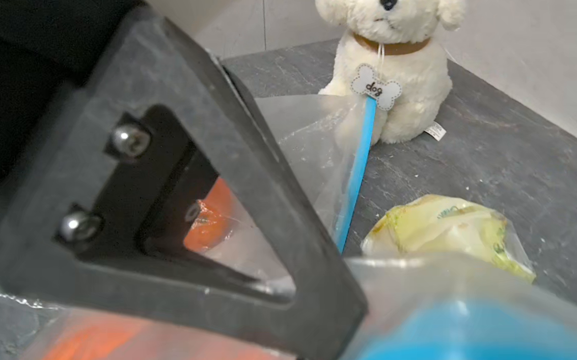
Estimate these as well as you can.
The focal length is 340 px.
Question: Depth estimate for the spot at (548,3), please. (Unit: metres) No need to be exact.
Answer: 0.43 m

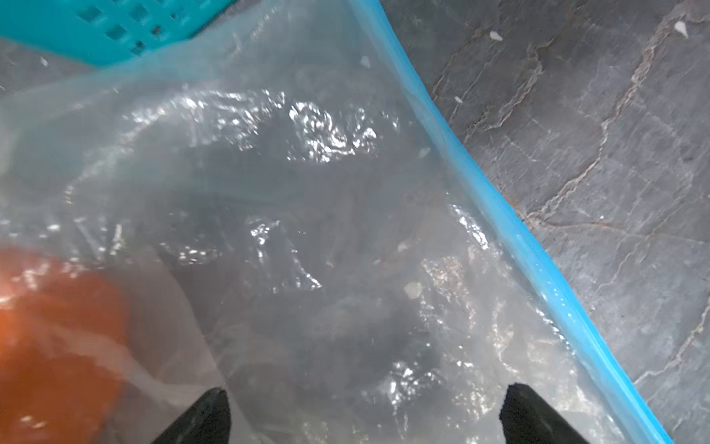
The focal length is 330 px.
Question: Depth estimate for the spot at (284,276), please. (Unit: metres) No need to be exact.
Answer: 0.14 m

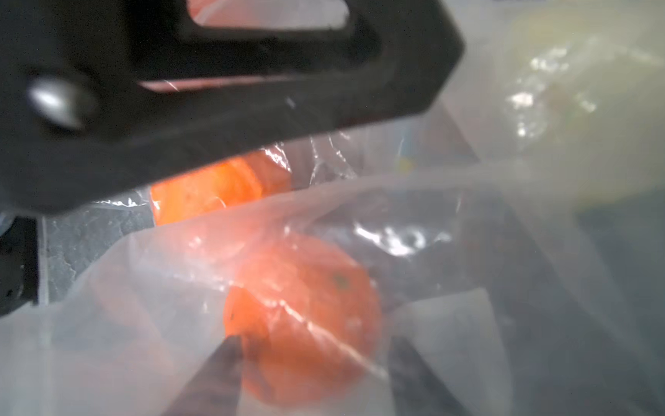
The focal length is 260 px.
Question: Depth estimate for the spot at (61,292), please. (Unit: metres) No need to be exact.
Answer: 0.20 m

